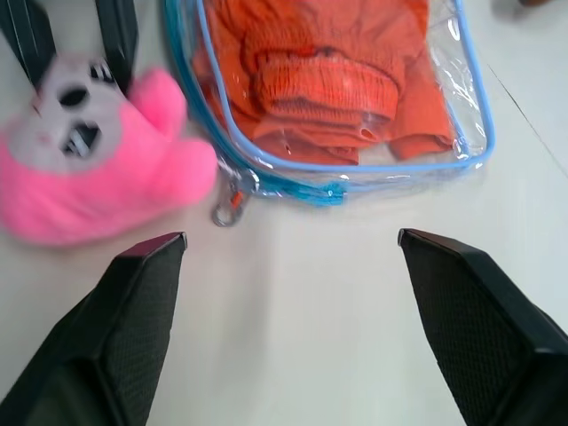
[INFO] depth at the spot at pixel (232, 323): 7.7 inches
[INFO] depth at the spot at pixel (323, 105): 8.1 inches
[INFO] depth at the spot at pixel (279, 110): 7.9 inches
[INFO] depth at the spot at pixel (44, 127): 5.4 inches
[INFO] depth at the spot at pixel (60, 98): 5.5 inches
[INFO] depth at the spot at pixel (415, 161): 9.7 inches
